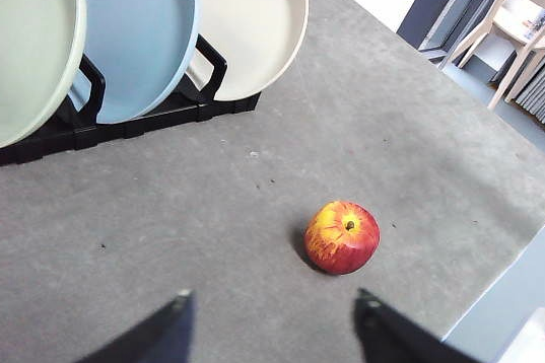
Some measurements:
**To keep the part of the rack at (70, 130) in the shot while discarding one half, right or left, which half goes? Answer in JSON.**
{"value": "right"}

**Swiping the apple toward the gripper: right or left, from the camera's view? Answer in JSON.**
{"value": "left"}

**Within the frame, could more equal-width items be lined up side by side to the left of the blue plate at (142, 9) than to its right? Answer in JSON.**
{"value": "no"}

